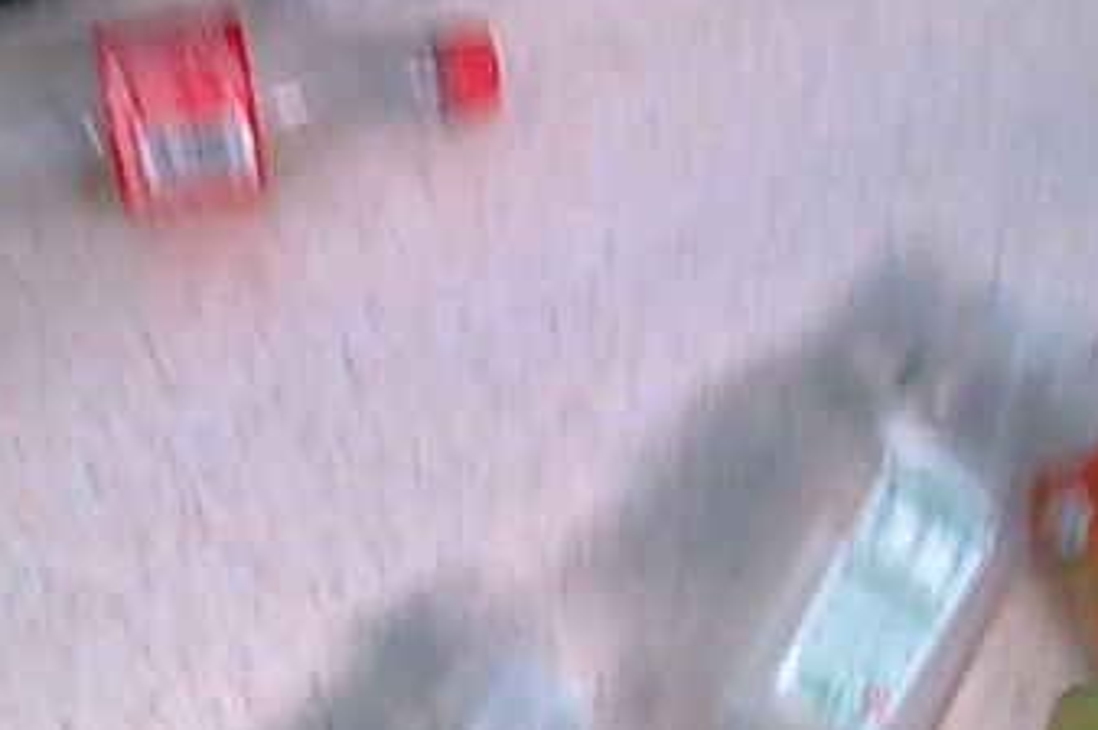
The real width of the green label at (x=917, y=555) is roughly 3.1 centimeters.
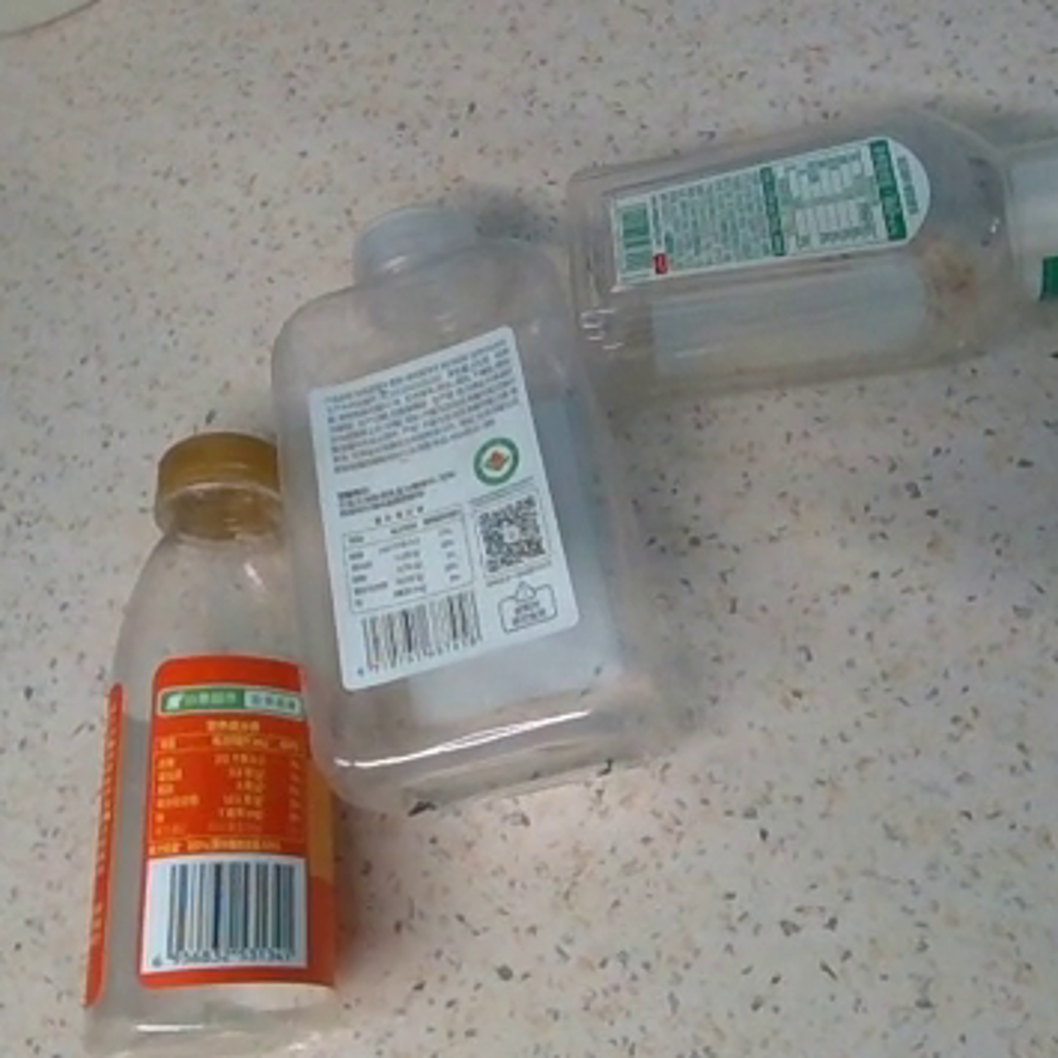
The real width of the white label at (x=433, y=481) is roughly 5.8 centimeters.
